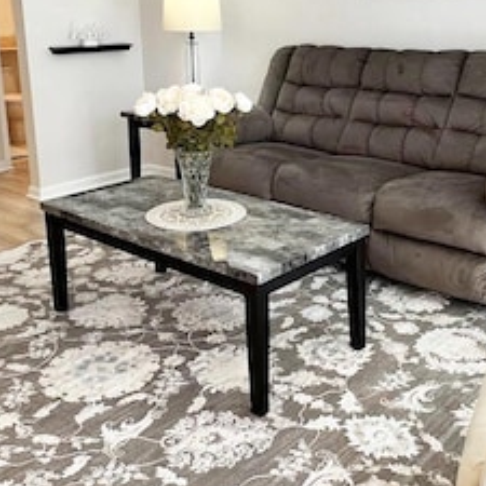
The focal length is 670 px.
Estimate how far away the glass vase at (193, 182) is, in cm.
245.7
